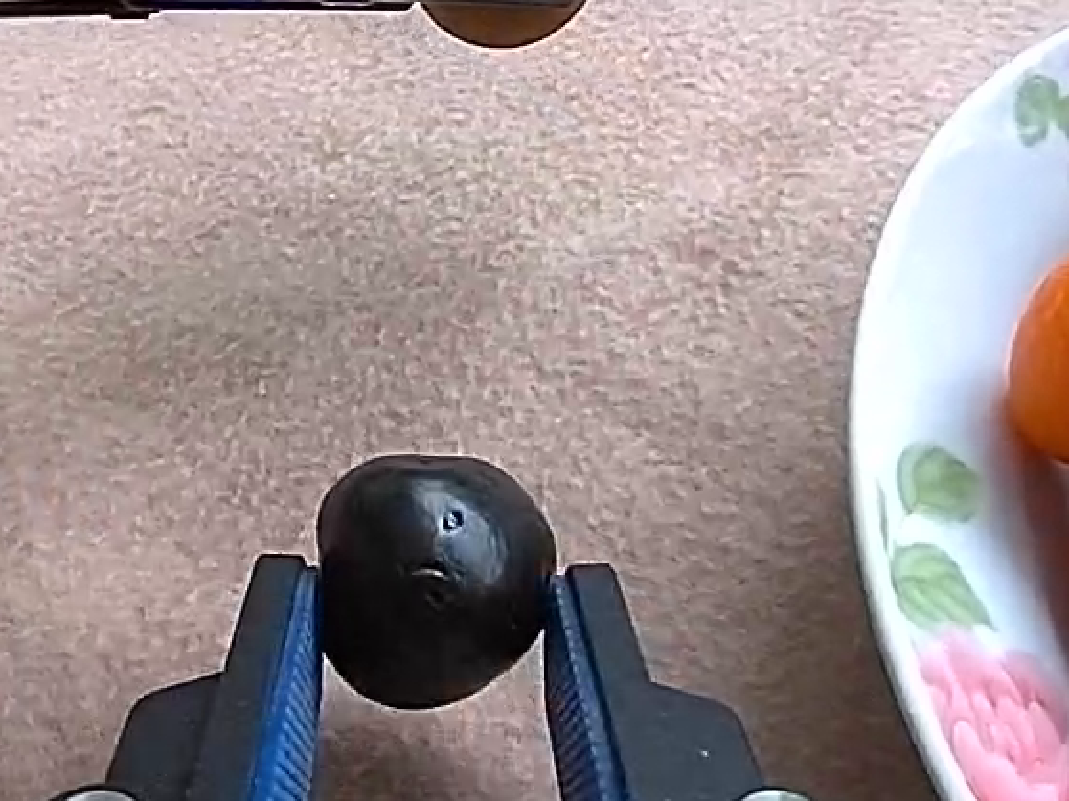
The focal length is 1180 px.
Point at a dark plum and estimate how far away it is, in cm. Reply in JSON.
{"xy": [428, 585], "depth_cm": 11.4}
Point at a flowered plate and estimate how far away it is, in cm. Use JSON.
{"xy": [941, 547], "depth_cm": 12.0}
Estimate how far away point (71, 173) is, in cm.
22.3
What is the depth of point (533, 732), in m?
0.14
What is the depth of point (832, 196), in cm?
19.1
